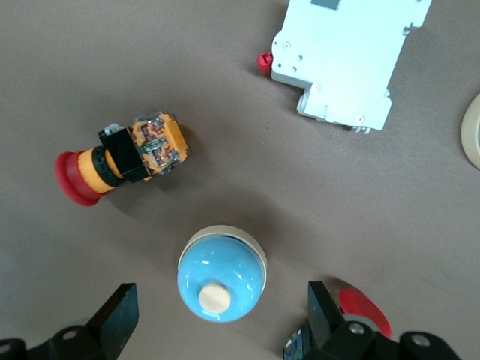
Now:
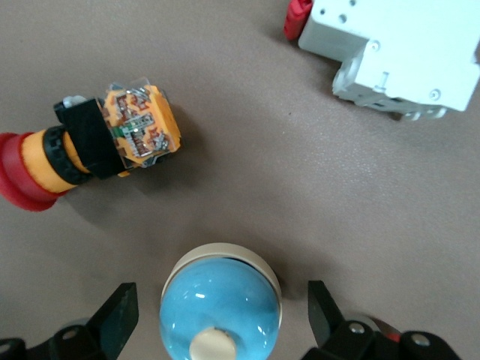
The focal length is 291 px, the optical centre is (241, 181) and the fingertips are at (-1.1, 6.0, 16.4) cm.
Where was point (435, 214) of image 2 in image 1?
[380, 199]
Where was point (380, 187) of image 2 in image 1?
[338, 180]
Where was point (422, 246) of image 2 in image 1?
[371, 224]
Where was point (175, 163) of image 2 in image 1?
[183, 167]
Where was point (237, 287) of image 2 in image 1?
[231, 256]
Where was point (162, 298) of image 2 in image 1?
[179, 264]
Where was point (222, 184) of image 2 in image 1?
[219, 181]
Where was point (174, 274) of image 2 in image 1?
[187, 247]
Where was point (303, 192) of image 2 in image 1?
[280, 185]
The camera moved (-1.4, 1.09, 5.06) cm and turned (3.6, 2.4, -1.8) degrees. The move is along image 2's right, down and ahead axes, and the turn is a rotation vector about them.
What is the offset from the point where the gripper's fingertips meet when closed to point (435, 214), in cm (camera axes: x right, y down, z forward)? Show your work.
Same point in image 1: (380, 199)
Lens distortion: small
Corrected for the turn = (380, 199) rotated by (-3.6, -2.4, 1.8) degrees = (365, 221)
Shift in x = 365 - 435 = -70 px
Pixels from centre = 365 - 241 = 124 px
Depth = (focal length × move right - pixels from centre × move ahead) / shift = (291 × (-1.4) - 124 × 5.06) / (-70) = (-407.4 - 627.44) / (-70) = -1034.84 / (-70) = 14.8 cm
Right of the camera = (x - centre x) × depth / focal length = (435 - 241) × 14.8 / 291 = 9.9 cm
Down from the camera = (y - centre y) × depth / focal length = (214 - 181) × 14.8 / 291 = 1.7 cm
From the fingertips = (right, down, depth) - fingertips = (9.9, 1.7, 14.8) - (-1.1, 6.0, 16.4) = (11.0, -4.3, -1.6) cm
Between the fingers? no
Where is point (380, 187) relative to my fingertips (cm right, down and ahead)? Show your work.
Same point in image 1: (338, 180)
Lens distortion: small
Corrected for the turn = (338, 180) rotated by (-3.6, -2.4, 1.8) degrees = (325, 201)
Shift in x = 325 - 380 = -55 px
Pixels from centre = 325 - 241 = 84 px
Depth = (focal length × move right - pixels from centre × move ahead) / shift = (291 × (-1.4) - 84 × 5.06) / (-55) = (-407.4 - 425.04) / (-55) = -832.44 / (-55) = 15.1 cm
Right of the camera = (x - centre x) × depth / focal length = (380 - 241) × 15.1 / 291 = 7.2 cm
Down from the camera = (y - centre y) × depth / focal length = (187 - 181) × 15.1 / 291 = 0.3 cm
From the fingertips = (right, down, depth) - fingertips = (7.2, 0.3, 15.1) - (-1.1, 6.0, 16.4) = (8.3, -5.7, -1.3) cm
Between the fingers? no
